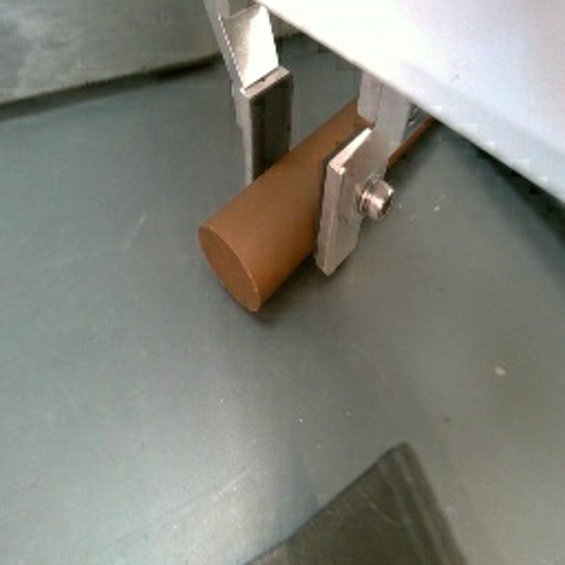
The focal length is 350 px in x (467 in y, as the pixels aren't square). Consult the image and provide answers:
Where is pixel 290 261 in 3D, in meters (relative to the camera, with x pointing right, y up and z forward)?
(0.005, 0.007, 0.132)

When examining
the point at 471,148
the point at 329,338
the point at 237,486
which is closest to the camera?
the point at 237,486

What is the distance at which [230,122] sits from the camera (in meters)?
0.196

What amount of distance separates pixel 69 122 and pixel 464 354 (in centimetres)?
22.0

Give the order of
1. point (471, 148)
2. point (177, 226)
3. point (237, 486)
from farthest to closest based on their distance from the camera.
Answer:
point (471, 148) > point (177, 226) > point (237, 486)

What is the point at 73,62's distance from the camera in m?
0.198

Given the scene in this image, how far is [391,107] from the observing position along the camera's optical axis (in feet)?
0.344

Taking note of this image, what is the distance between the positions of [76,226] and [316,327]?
0.380 feet

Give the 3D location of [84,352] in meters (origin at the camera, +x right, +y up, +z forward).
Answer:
(-0.072, -0.019, 0.129)

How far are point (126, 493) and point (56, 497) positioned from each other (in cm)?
2.2

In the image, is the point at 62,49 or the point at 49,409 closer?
the point at 49,409

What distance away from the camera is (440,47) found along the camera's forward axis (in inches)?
2.60

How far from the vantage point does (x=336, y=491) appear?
0.106 meters

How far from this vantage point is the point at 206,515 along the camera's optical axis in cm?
10.3

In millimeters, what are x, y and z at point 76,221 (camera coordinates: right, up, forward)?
(-93, 22, 160)

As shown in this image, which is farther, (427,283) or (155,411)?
(427,283)

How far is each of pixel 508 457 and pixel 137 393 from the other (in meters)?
0.124

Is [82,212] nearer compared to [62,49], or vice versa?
[82,212]

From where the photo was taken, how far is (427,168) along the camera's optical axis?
17.7cm

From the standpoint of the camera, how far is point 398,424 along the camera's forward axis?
115 millimetres

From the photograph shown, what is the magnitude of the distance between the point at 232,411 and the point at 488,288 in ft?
0.360

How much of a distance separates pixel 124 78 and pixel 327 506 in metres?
0.211

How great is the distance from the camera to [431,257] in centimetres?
14.9
